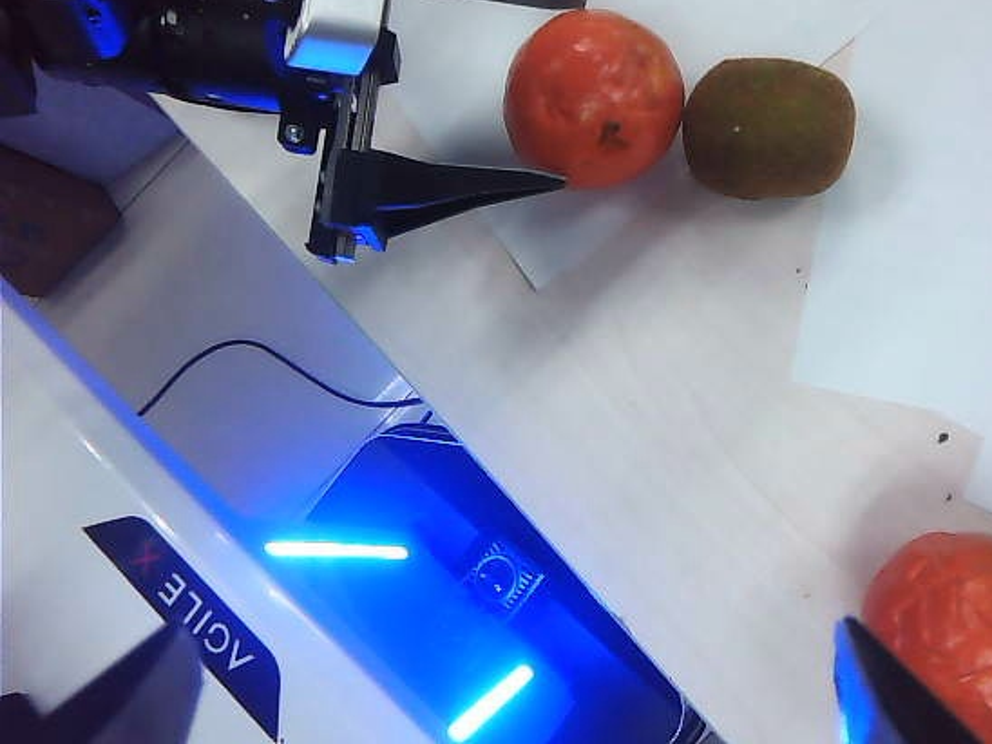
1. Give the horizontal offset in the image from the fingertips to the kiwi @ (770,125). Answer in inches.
Something like 3.0 in right.
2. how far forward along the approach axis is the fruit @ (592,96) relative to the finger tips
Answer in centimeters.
Still 26.0 cm.
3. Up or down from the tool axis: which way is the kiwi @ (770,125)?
Move down.
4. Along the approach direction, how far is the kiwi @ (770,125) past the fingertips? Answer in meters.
Approximately 0.263 m.
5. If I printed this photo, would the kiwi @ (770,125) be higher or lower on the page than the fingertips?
The kiwi @ (770,125) is higher in the photo.
